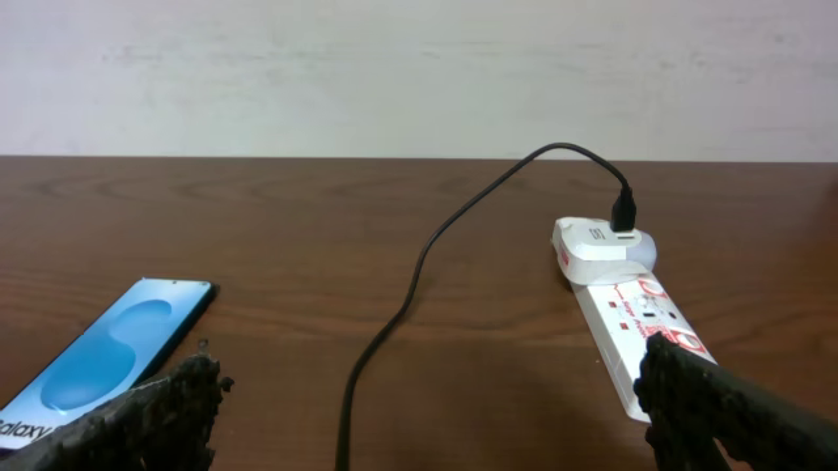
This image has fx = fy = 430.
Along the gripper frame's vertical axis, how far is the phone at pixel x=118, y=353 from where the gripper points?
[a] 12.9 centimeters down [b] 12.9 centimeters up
a
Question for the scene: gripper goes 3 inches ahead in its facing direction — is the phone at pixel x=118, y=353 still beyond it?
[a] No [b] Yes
b
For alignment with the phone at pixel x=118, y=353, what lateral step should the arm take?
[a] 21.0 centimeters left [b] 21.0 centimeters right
a
